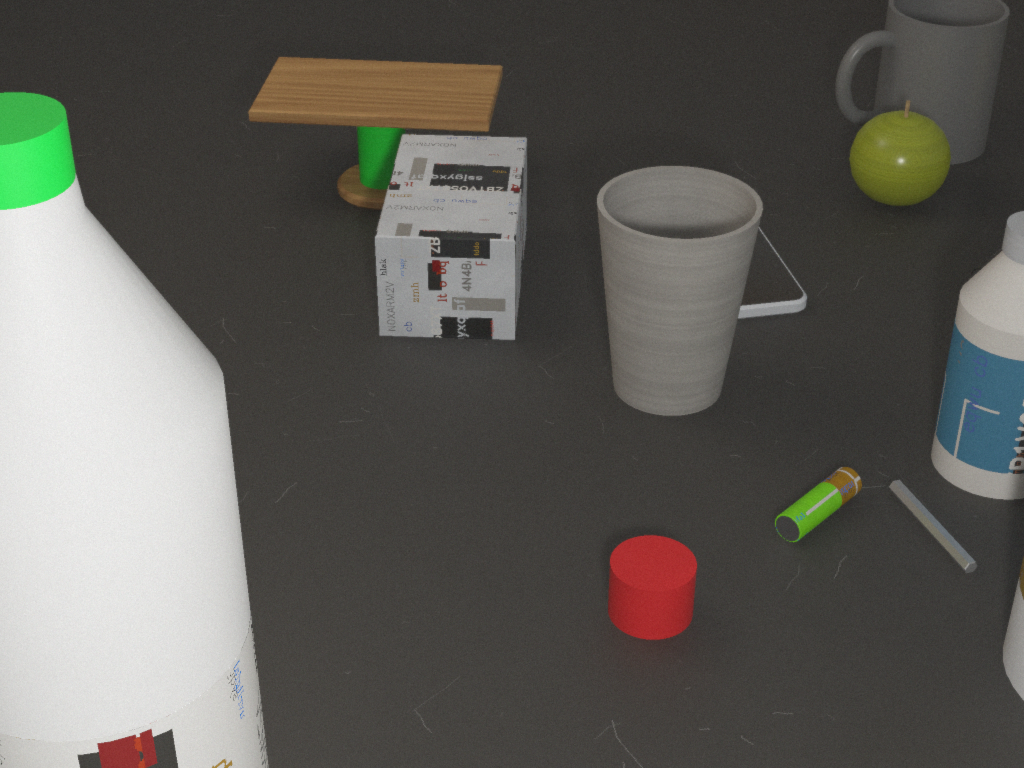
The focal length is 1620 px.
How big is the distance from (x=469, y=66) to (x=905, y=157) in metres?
0.27

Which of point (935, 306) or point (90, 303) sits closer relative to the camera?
point (90, 303)

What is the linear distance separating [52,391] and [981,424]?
490 millimetres

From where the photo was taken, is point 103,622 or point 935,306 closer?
point 103,622

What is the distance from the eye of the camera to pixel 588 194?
1024mm

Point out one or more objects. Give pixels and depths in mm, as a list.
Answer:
- box (453, 238): 846 mm

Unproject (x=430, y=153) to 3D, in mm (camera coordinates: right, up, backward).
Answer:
(-47, 132, -931)

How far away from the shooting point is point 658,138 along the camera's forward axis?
1.09 metres

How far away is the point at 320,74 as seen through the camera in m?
1.00

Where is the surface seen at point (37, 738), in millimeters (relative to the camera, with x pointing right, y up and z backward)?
(-124, -92, -423)

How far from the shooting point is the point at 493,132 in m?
1.10

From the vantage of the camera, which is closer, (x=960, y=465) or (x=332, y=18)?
(x=960, y=465)

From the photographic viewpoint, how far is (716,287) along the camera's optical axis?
0.77 m

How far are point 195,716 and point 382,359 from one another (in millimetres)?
437

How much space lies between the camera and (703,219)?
2.700 ft

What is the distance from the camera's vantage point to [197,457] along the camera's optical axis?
0.40 m

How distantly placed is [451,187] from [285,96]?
147 millimetres

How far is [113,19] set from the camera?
4.176 feet
